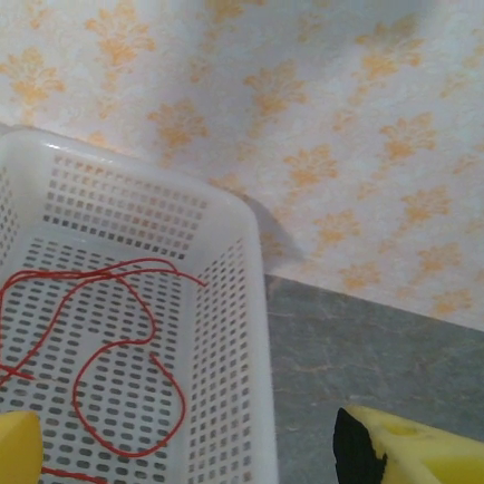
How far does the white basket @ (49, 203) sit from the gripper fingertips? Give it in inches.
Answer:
16.2 inches
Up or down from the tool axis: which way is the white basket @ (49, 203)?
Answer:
down
